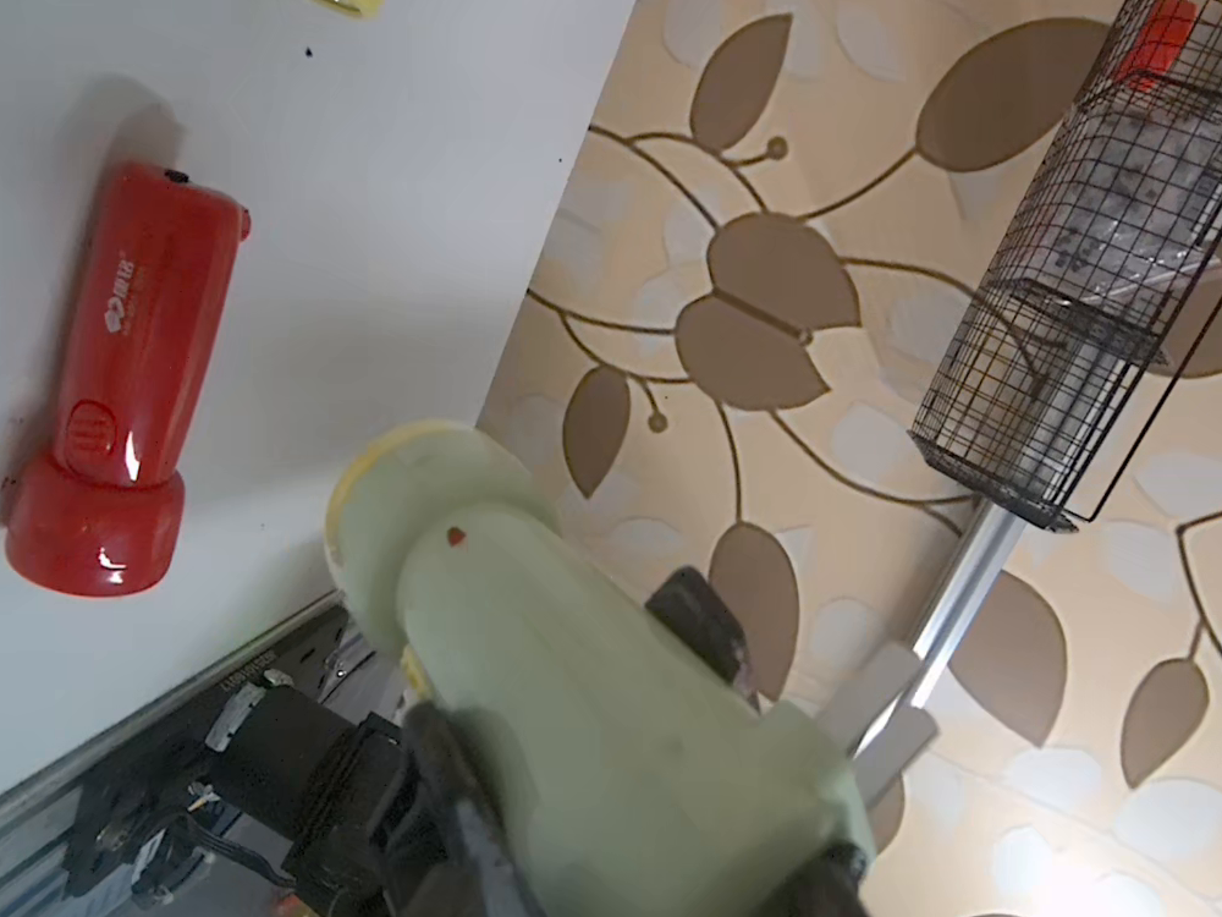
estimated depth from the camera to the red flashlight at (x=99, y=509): 24.6 centimetres.
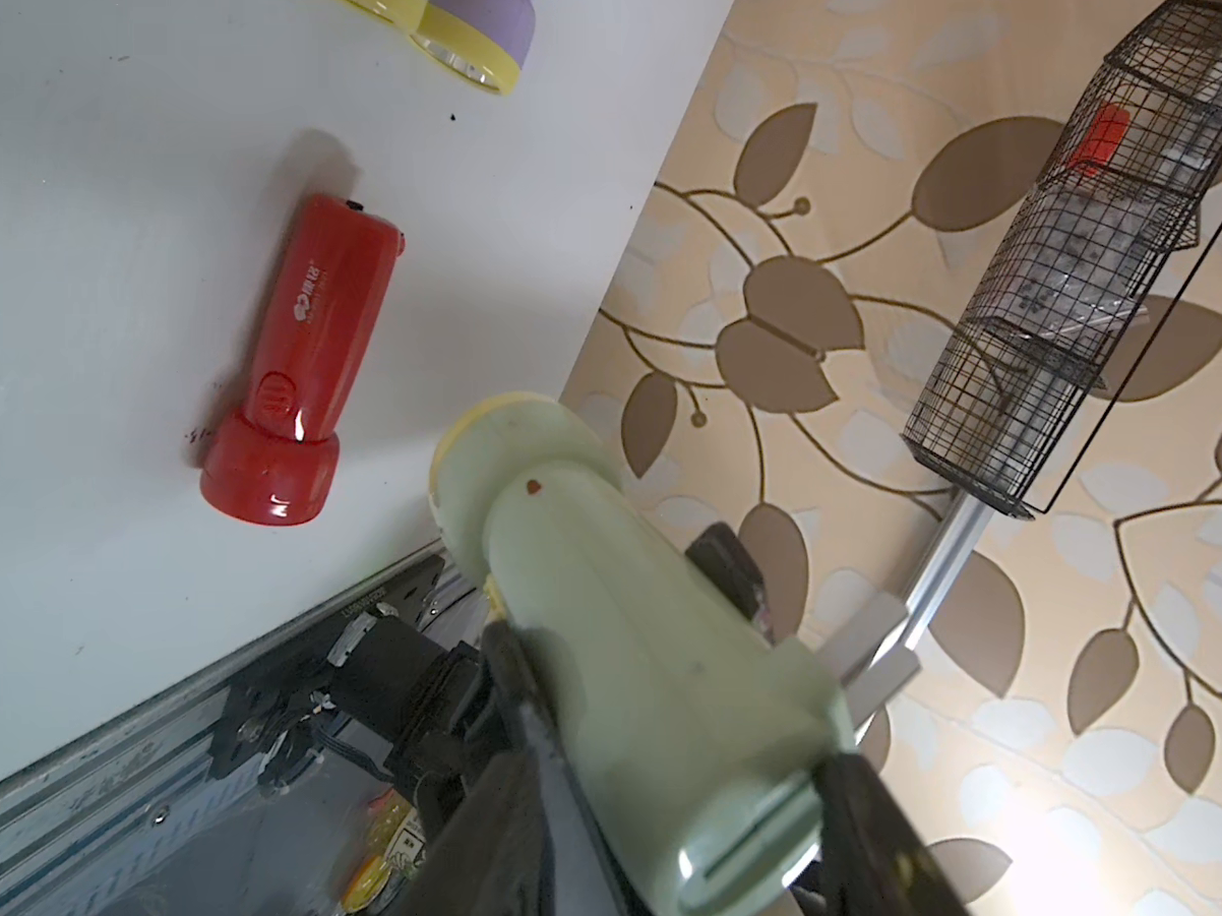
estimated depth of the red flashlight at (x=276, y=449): 26.4 centimetres.
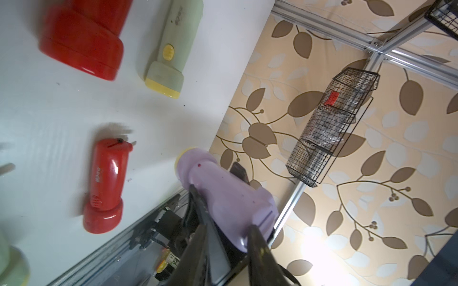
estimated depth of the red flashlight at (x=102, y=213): 21.2 centimetres.
